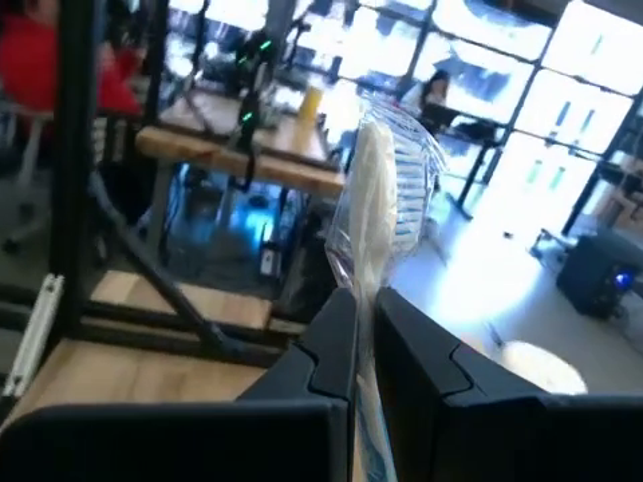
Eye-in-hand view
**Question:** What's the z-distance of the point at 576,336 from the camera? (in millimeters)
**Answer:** 2737 millimeters.

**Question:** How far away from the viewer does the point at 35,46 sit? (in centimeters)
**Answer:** 159.4 centimeters or so.

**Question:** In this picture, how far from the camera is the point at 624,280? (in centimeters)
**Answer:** 292.5 centimeters, roughly.

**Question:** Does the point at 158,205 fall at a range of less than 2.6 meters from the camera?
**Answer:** Yes

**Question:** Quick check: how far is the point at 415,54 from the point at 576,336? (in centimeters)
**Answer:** My estimate is 293.4 centimeters.

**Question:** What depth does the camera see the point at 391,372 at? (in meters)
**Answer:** Depth: 0.084 meters.

